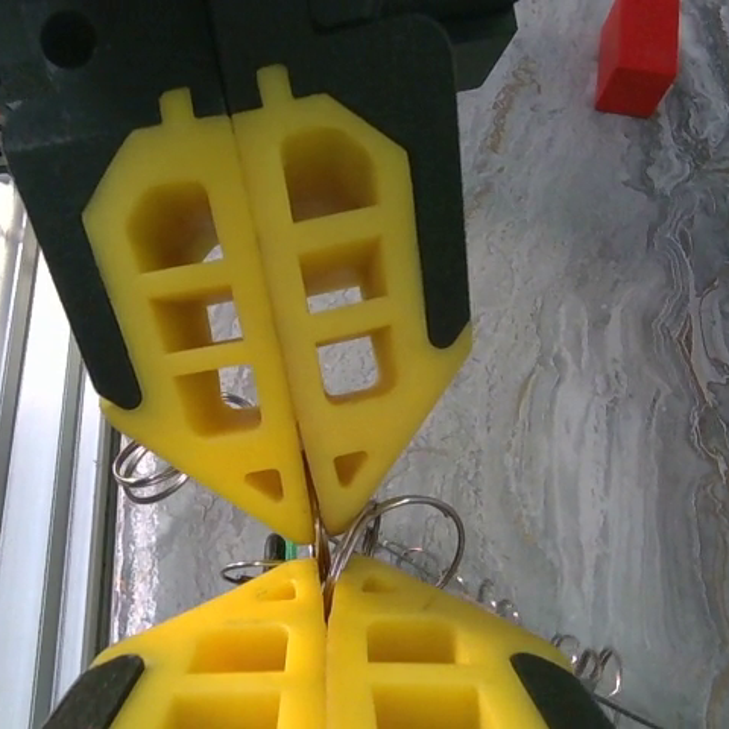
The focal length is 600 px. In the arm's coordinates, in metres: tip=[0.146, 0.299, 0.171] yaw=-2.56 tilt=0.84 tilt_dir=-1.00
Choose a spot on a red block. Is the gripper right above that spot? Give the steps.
Red block: pixel (640, 34)
Going straight down, the gripper lands at: (325, 604)
Gap right in the picture ≈ 0.166 m
Gap up in the picture ≈ 0.263 m
Picture right, in the arm's axes = (cos(yaw), sin(yaw)) = (cos(-2.56), sin(-2.56)) = (-0.836, -0.549)
Picture up, in the arm's axes = (-sin(yaw), cos(yaw)) = (0.549, -0.836)
Move = gap right × picture right + gap up × picture up = 0.166 × (-0.836, -0.549) + 0.263 × (0.549, -0.836) = (0.006, -0.311) m
Goal = tip + move = (0.146, 0.299) + (0.006, -0.311) = (0.152, -0.012) m
Distance to move = √(0.006² + (-0.311)²) = 0.311 m
Lined up (within 0.02 m)? 0.311 ≥ 0.02, so no
